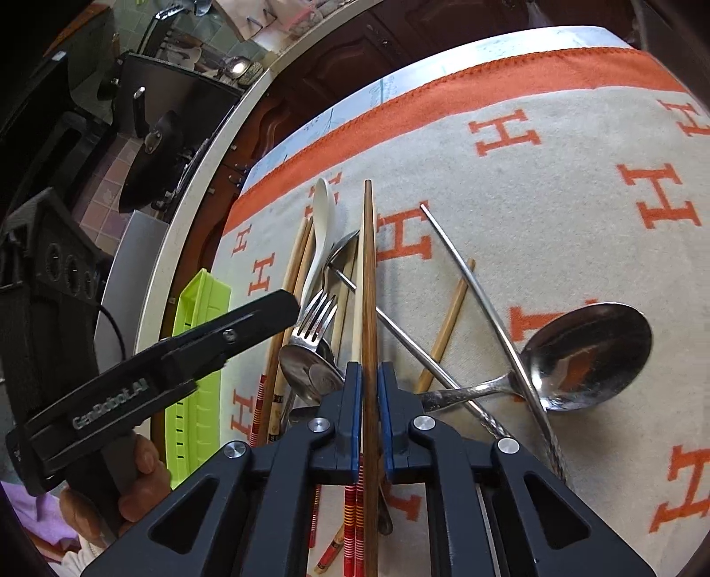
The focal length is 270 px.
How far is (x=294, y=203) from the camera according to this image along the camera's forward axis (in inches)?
10.37

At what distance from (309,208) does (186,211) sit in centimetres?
32.5

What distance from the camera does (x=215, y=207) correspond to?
46.0 cm

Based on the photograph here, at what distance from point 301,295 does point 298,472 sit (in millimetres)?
140

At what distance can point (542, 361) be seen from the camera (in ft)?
0.29

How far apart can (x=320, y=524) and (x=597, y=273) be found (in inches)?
8.06

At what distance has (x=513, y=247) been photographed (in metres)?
0.11

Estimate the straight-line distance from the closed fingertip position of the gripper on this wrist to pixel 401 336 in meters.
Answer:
0.03

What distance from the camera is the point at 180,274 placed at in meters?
0.40

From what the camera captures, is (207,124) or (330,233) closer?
(330,233)

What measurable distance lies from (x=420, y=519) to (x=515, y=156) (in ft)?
0.65

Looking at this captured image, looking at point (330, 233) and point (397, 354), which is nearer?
point (397, 354)

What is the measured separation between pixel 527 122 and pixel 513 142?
22 millimetres

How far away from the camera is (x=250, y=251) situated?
11.72 inches

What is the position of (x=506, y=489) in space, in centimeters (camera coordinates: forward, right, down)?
(5.1, 3.5, 4.6)

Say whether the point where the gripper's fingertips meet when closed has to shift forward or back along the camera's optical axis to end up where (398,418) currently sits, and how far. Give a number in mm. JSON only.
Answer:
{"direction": "back", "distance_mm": 44}

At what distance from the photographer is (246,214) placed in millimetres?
355

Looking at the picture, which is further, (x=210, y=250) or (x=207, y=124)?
(x=207, y=124)

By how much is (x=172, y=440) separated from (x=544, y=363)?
39.2 centimetres

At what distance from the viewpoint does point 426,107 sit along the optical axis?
7.13 inches

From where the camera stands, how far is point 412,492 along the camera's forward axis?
107 mm

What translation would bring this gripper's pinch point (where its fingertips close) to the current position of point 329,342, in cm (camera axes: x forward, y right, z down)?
(3.7, -2.4, -1.3)

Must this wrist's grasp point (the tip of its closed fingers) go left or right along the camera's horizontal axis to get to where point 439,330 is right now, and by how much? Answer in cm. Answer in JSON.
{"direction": "right", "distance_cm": 3.3}

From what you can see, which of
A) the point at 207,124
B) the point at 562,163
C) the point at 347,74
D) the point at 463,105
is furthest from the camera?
the point at 207,124

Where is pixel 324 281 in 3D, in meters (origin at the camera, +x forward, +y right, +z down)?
(0.176, -0.028, -0.015)

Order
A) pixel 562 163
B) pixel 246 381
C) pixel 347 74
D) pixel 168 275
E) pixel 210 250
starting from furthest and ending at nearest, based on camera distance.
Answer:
pixel 347 74
pixel 210 250
pixel 168 275
pixel 246 381
pixel 562 163

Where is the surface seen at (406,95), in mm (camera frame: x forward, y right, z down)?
(205, 38, -202)
